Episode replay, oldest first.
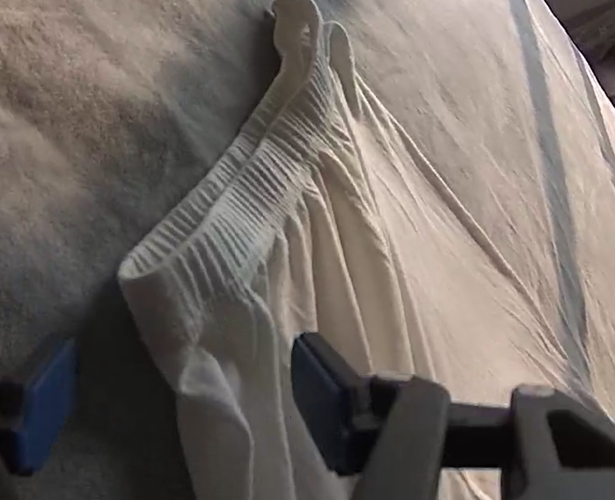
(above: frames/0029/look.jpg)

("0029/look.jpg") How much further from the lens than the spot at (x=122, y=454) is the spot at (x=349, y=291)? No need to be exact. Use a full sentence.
Depth-wise, the spot at (x=349, y=291) exceeds the spot at (x=122, y=454) by 87 millimetres.
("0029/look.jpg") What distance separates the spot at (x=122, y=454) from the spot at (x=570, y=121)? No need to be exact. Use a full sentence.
distance from the spot at (x=122, y=454) to the spot at (x=570, y=121) is roughly 870 millimetres
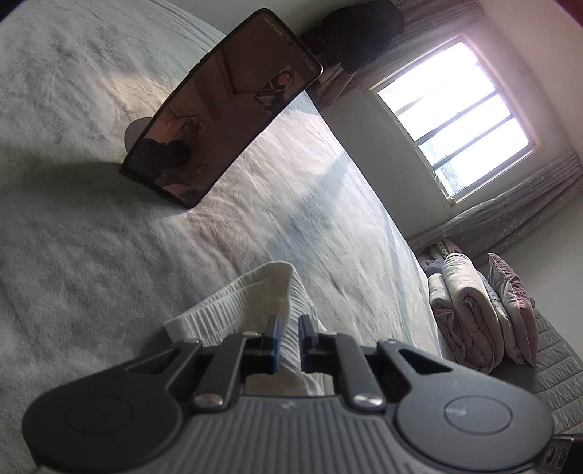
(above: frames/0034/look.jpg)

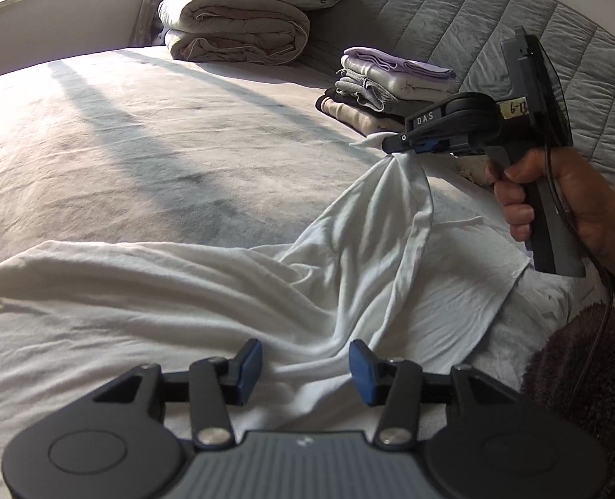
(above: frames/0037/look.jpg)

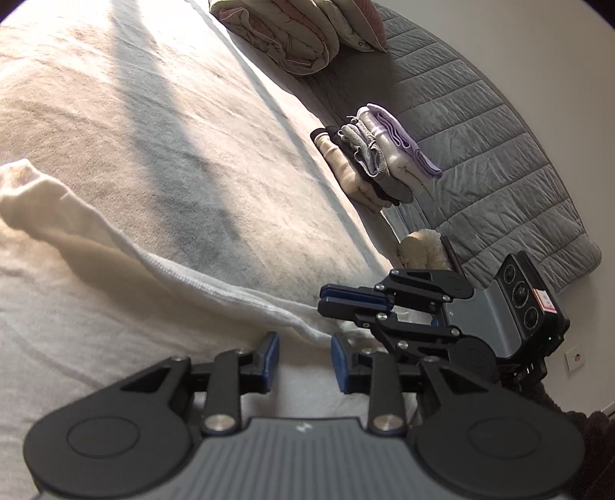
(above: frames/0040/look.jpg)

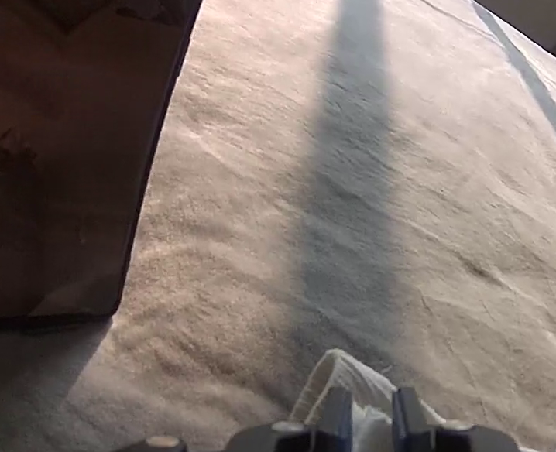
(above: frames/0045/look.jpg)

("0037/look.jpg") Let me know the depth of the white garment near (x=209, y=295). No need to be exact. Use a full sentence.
The camera sees the white garment near (x=209, y=295) at a depth of 170 millimetres.
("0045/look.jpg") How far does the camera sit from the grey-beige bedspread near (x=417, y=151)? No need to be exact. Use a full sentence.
The z-distance from the camera to the grey-beige bedspread near (x=417, y=151) is 430 millimetres.
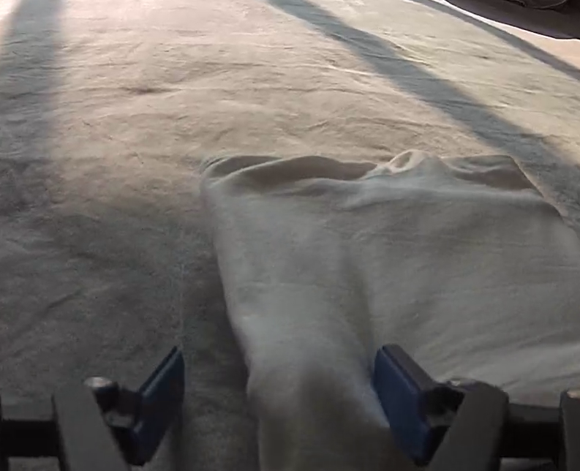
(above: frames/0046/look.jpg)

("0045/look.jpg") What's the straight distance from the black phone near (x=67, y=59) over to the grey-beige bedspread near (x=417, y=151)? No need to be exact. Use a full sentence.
As the crow flies, the black phone near (x=67, y=59) to the grey-beige bedspread near (x=417, y=151) is 326 millimetres.
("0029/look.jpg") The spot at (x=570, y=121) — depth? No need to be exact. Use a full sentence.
The distance between the lens and the spot at (x=570, y=121) is 883 millimetres.
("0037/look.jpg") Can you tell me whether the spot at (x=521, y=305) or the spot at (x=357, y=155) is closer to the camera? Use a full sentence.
Comparing the spot at (x=521, y=305) and the spot at (x=357, y=155), the smaller distance from the camera belongs to the spot at (x=521, y=305).
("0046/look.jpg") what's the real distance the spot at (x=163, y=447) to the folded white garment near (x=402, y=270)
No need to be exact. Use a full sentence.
The distance of the spot at (x=163, y=447) from the folded white garment near (x=402, y=270) is about 110 millimetres.
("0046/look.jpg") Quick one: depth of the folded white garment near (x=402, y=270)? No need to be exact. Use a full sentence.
The folded white garment near (x=402, y=270) appears at a camera distance of 206 millimetres.
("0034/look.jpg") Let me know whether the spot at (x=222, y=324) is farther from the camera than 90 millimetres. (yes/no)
yes
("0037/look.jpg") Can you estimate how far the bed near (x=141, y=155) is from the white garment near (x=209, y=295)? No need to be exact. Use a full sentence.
The white garment near (x=209, y=295) and the bed near (x=141, y=155) are 226 millimetres apart.
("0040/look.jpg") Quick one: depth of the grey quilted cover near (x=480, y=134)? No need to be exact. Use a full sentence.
The distance between the lens and the grey quilted cover near (x=480, y=134) is 788 millimetres.
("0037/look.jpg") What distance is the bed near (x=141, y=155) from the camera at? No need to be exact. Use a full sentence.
The bed near (x=141, y=155) appears at a camera distance of 301 millimetres.
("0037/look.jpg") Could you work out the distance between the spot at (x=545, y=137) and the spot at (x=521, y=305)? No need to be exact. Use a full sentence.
Going straight from the spot at (x=545, y=137) to the spot at (x=521, y=305) covers 187 millimetres.
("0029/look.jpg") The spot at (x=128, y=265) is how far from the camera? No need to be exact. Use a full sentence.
The distance between the camera and the spot at (x=128, y=265) comes out to 182 millimetres.
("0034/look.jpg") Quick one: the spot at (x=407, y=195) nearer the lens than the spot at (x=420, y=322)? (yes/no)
no
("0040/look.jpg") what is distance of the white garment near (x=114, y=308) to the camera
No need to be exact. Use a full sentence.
The white garment near (x=114, y=308) has a depth from the camera of 93 millimetres.
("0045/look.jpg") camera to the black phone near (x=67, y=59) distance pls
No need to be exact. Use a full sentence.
Measured from the camera, the black phone near (x=67, y=59) is 149 millimetres away.
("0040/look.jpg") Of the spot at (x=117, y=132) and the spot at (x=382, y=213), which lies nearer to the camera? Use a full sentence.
When the spot at (x=117, y=132) and the spot at (x=382, y=213) are compared by distance to the camera, the closer is the spot at (x=117, y=132).
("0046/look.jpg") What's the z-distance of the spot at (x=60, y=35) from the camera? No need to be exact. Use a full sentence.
By my estimate, the spot at (x=60, y=35) is 482 millimetres from the camera.
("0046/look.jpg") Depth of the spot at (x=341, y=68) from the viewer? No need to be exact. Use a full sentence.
Relative to the camera, the spot at (x=341, y=68) sits at a depth of 480 millimetres.
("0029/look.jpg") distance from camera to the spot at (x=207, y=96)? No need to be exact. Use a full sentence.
The spot at (x=207, y=96) lies at roughly 253 millimetres from the camera.
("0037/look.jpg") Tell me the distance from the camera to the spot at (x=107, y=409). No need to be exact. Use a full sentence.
Measured from the camera, the spot at (x=107, y=409) is 57 millimetres away.
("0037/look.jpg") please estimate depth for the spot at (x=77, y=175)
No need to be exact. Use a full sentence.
By my estimate, the spot at (x=77, y=175) is 246 millimetres from the camera.
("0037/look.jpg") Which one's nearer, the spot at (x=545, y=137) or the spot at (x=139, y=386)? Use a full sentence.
Comparing the spot at (x=545, y=137) with the spot at (x=139, y=386), the nearer to the camera is the spot at (x=139, y=386).
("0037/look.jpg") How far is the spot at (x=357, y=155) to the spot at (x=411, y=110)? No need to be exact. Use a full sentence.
Between the spot at (x=357, y=155) and the spot at (x=411, y=110), the distance is 188 millimetres.
